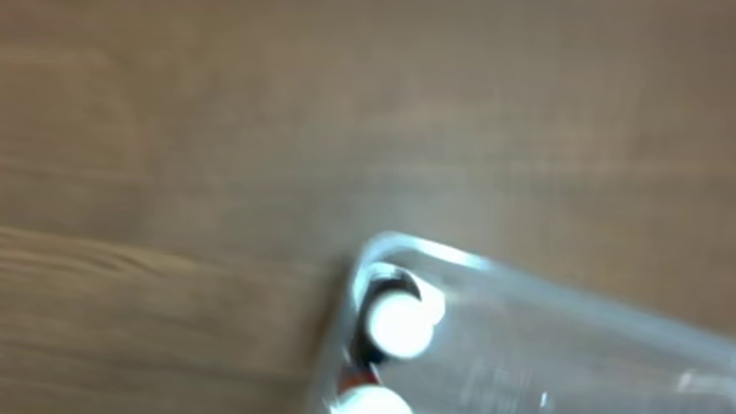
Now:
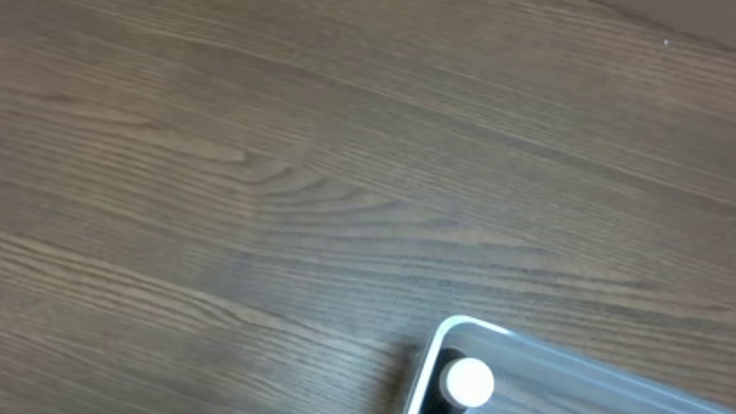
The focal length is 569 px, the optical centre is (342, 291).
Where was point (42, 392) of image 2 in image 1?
out of view
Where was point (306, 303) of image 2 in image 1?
[220, 234]
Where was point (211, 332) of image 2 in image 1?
[113, 287]
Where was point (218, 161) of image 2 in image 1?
[82, 71]
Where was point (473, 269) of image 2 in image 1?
[423, 162]
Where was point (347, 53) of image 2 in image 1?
out of view
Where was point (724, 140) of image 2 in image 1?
out of view
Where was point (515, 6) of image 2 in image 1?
out of view
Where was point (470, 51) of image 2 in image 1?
out of view
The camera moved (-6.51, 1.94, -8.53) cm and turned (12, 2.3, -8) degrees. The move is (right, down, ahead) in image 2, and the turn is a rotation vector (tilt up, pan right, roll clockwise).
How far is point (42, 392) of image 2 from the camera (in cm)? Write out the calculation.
Match in image 1: out of view, so can't triangulate
Estimated depth ~ 42.0 cm
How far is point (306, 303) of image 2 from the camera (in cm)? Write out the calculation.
Match in image 1: (220, 234)
Lens distortion: small
With the camera's turn undone = (220, 234) rotated by (-12, -2.3, 8) degrees = (197, 335)
Disparity in x = 197 - 306 = -109 px
Pixels from centre = 197 - 342 = -145 px
Depth = (focal length * move right - pixels from centre * move ahead) / disparity = (569 * (-6.51) - (-145) * (-8.53)) / (-109) = (-3704.19 - 1236.85) / (-109) = -4941.04 / (-109) = 45.3 cm
